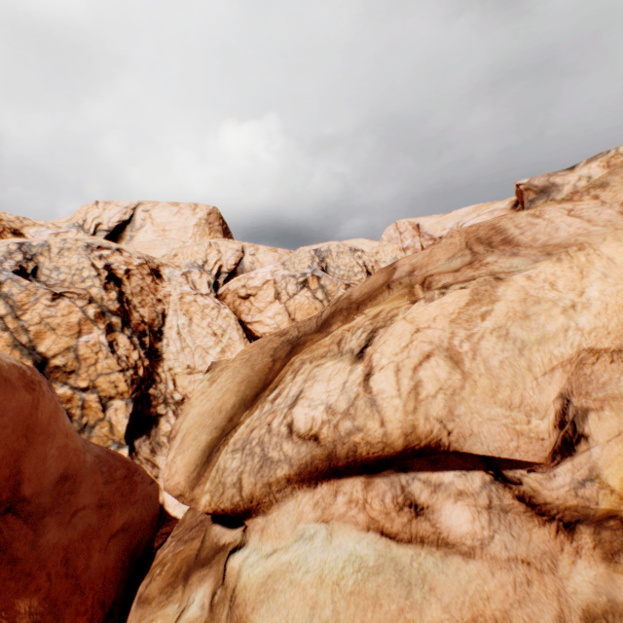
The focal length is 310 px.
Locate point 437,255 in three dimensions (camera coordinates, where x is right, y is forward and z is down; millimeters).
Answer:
(3598, 8891, -1598)

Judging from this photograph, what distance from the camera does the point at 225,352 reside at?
3269cm

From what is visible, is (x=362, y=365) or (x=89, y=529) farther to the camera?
(x=89, y=529)

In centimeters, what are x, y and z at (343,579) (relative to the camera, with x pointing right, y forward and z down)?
(45, 441, 380)

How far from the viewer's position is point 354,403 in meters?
4.51

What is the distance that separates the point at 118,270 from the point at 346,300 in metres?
25.9

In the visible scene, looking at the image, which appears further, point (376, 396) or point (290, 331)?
point (290, 331)

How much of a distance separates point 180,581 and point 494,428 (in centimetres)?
702

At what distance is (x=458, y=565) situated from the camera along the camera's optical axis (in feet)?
13.4

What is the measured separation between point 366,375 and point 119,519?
8281 mm

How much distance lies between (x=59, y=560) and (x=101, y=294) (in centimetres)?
2351

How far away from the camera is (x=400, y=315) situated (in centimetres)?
758

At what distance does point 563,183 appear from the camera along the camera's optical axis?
31031mm

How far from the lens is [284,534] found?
543cm

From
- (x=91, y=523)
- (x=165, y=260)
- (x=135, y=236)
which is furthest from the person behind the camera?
(x=135, y=236)

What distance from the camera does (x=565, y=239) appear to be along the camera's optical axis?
6.38 m

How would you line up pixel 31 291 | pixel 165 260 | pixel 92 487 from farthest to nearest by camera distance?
1. pixel 165 260
2. pixel 31 291
3. pixel 92 487

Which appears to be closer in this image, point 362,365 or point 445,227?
point 362,365

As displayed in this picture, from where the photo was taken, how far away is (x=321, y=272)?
38438 millimetres

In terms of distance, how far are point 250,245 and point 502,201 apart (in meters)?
34.2

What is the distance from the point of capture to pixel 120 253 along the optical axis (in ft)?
94.4

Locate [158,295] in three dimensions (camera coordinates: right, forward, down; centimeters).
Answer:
(-1506, 3059, -158)

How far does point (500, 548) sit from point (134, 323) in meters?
29.2
